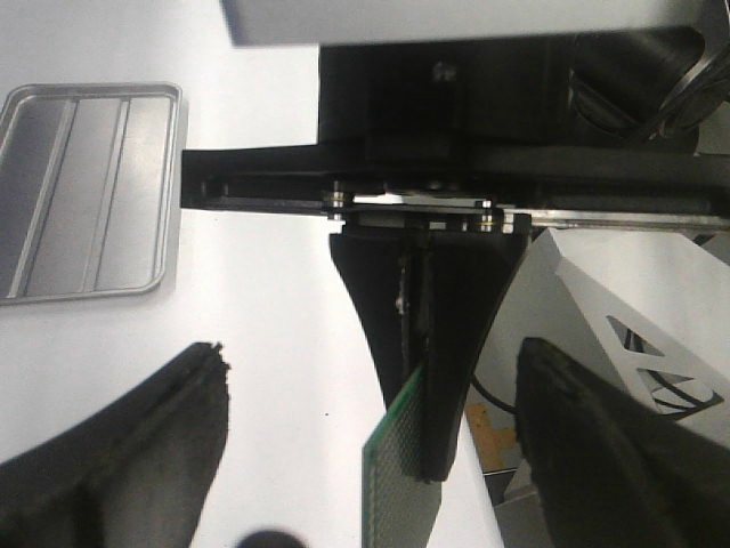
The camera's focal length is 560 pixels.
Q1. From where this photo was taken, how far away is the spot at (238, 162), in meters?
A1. 0.163

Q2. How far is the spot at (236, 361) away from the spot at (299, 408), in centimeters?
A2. 5.2

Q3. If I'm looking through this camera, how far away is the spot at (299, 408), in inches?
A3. 13.4

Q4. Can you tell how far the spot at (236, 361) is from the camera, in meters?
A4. 0.357

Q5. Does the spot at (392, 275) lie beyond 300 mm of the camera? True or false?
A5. False.

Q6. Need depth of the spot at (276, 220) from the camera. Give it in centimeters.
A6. 43.5

